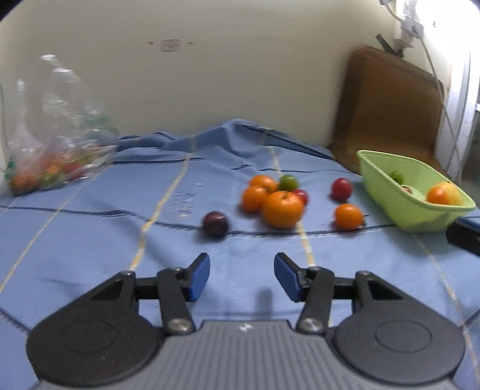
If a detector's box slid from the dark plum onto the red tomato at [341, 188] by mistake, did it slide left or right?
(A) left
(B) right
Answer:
(B) right
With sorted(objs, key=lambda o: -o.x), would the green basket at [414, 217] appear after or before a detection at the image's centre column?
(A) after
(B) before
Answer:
(B) before
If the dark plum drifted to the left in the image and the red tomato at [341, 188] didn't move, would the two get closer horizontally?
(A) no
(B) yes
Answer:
(A) no
